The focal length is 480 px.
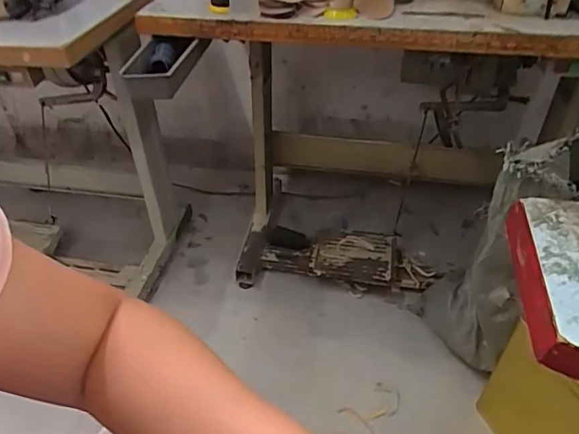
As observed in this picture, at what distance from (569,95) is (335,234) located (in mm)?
698

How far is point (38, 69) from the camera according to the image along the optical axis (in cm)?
85.4

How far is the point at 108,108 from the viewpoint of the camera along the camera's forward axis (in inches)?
61.64

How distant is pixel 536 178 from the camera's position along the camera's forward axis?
0.74 m

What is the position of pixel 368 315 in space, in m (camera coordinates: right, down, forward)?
(0.215, 0.268, 1.324)

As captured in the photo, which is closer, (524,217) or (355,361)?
(524,217)

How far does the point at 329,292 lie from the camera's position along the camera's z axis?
137.8 centimetres

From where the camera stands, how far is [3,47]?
0.81m

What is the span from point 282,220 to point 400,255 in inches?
16.02

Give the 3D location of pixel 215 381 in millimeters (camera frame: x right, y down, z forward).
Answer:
(-42, 93, 273)

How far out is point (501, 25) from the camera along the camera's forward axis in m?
0.91

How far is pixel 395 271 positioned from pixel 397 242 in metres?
0.11

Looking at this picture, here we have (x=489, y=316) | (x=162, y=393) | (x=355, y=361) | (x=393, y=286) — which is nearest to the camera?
(x=162, y=393)

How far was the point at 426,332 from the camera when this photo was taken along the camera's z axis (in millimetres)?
1206

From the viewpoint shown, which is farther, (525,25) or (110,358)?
(525,25)

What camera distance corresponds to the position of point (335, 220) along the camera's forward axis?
159.1 centimetres

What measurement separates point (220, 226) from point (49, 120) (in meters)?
0.71

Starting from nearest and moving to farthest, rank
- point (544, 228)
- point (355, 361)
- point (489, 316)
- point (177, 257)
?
point (544, 228)
point (489, 316)
point (355, 361)
point (177, 257)

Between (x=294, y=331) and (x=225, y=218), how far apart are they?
522mm

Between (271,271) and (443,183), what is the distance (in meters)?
0.57

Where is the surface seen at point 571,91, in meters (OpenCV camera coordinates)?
(0.677, -0.300, 1.172)

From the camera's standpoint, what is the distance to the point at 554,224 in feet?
1.49

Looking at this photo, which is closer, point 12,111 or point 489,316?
point 489,316
